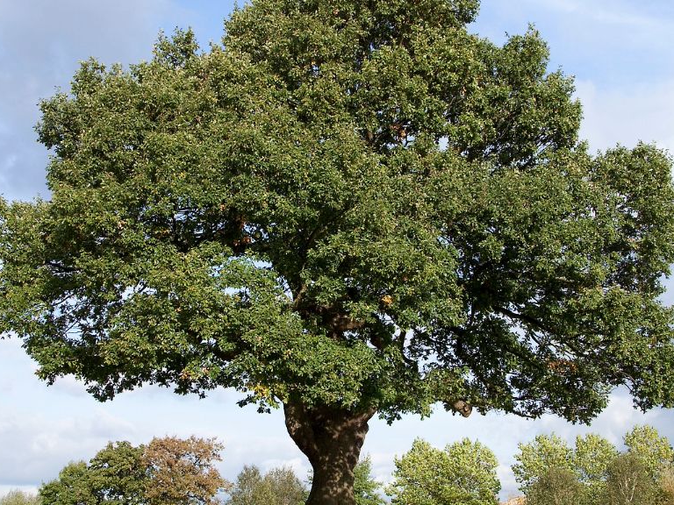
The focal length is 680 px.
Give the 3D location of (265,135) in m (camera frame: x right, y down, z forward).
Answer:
(-2.15, -3.52, 20.50)

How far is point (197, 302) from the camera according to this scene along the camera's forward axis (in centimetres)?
1867

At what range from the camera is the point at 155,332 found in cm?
1906

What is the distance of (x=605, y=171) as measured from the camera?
24130 mm

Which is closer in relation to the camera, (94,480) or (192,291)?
(192,291)

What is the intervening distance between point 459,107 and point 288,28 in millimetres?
6880

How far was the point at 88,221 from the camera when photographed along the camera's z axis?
64.6 ft

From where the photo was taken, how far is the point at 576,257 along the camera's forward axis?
20953 mm

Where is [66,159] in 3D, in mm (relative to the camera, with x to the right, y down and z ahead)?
(-9960, -3438, 25008)

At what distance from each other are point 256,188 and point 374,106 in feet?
21.7

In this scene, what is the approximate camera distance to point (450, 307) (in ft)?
68.0

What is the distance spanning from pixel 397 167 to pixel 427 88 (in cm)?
343

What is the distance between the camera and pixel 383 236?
1990 centimetres

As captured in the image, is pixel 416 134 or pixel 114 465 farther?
pixel 114 465

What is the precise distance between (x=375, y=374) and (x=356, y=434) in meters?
5.63

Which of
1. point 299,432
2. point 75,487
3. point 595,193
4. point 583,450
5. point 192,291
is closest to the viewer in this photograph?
point 192,291

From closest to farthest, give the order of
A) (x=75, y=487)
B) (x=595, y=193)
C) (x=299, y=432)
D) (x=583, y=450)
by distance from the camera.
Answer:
(x=595, y=193) < (x=299, y=432) < (x=75, y=487) < (x=583, y=450)

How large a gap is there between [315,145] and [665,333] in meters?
13.3

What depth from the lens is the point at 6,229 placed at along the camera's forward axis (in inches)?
909

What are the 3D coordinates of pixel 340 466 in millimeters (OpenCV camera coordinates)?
(113, 8069, 25740)

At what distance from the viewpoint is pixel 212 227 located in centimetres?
2208

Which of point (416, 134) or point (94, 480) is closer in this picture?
point (416, 134)

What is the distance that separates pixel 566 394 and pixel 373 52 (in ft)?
47.2
